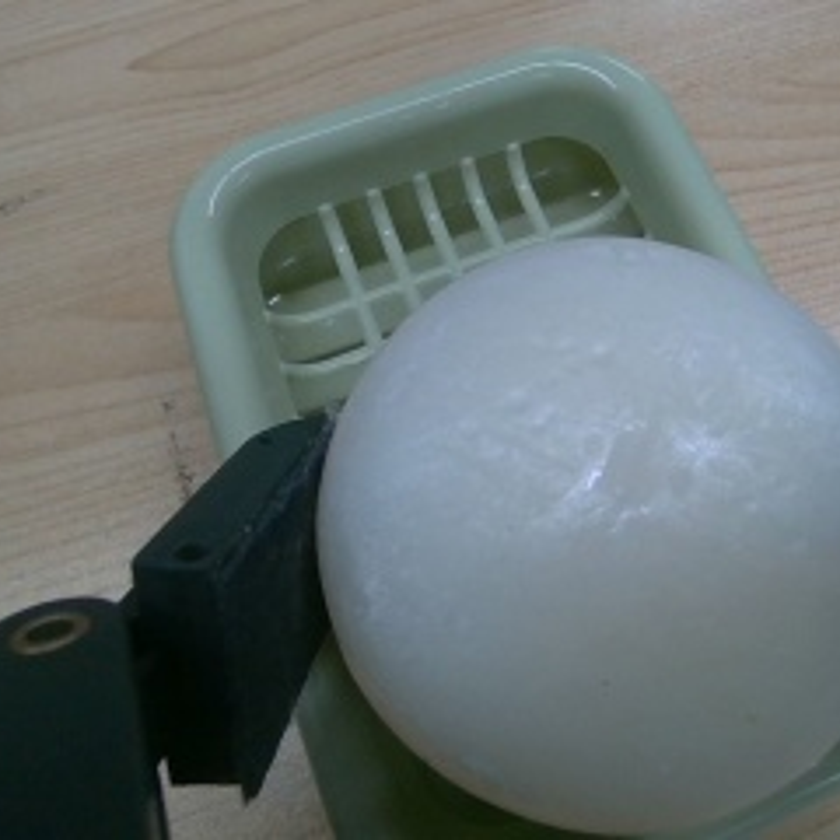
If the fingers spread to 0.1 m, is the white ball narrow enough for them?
Yes.
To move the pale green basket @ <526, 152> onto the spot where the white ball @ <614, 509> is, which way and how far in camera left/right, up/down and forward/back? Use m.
0.007 m to the right / 0.056 m down / 0.068 m back.
